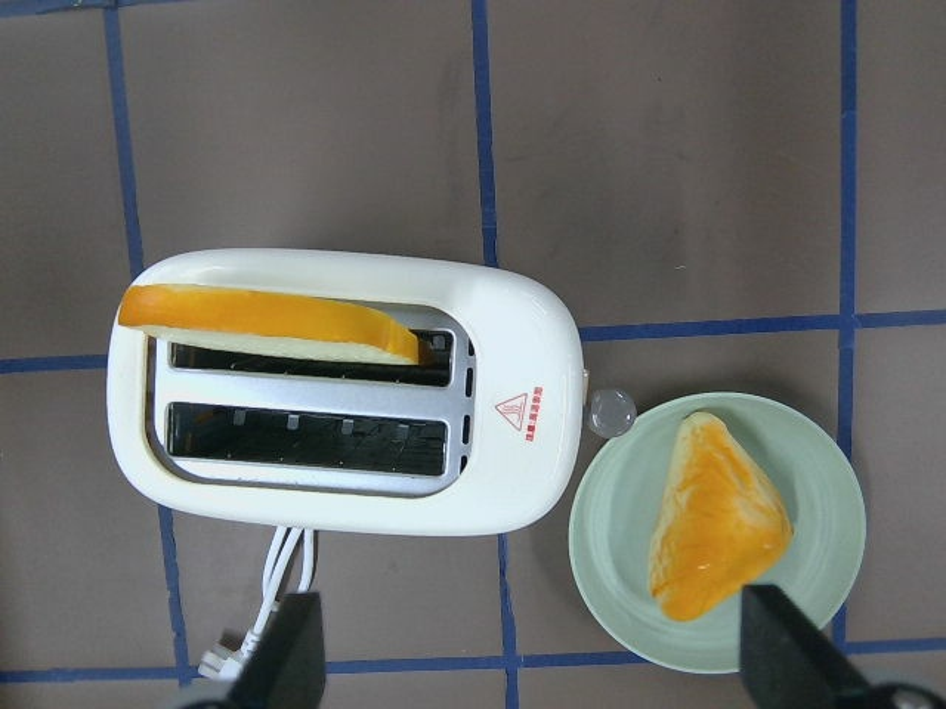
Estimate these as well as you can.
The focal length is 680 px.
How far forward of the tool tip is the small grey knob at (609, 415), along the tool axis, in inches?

About 6.5 inches.

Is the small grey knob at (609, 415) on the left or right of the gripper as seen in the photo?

Right.

